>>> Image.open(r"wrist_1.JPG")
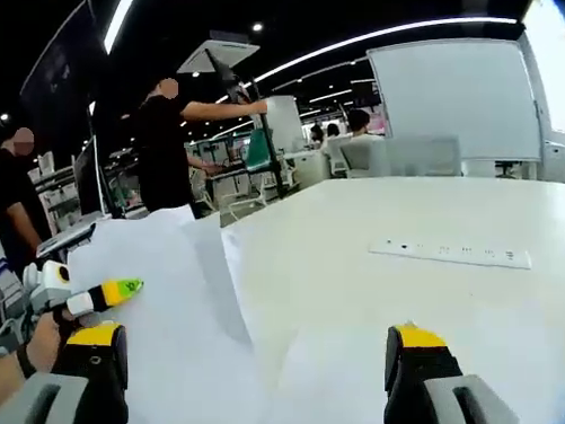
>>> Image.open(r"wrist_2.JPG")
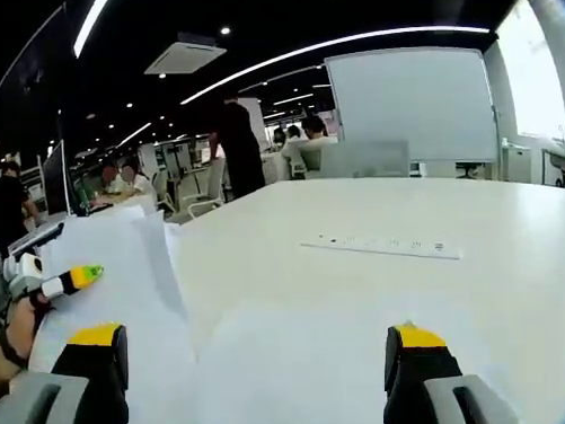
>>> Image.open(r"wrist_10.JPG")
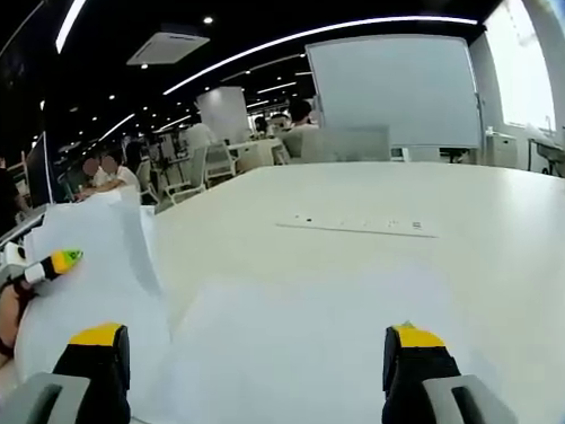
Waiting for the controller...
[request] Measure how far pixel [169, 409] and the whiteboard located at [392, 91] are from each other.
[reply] They're about 130.7 centimetres apart.
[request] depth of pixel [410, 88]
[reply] Maybe 94.0 centimetres.
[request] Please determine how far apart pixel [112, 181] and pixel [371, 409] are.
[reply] Straight line: 279.0 centimetres.
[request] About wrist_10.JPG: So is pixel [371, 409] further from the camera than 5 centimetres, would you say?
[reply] yes
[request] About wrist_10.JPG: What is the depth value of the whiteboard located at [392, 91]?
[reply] Estimated at 97.4 centimetres.
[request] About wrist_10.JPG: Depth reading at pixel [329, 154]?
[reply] That's 110.1 centimetres.
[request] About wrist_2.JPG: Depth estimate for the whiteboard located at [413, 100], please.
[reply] It's about 95.1 centimetres away.
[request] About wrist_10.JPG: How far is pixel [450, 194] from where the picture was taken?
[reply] Estimated at 46.7 centimetres.
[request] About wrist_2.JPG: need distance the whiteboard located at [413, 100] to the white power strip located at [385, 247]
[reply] Close to 95.8 centimetres.
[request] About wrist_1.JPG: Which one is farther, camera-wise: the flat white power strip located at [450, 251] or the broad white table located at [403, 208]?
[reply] The broad white table lies farther out.
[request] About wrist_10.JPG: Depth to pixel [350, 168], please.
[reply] It's 84.1 centimetres away.
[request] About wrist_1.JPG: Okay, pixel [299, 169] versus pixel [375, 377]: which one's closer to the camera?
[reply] Pixel [375, 377] is closer.
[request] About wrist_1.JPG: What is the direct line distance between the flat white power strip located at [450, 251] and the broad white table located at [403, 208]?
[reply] I get 23.9 centimetres.
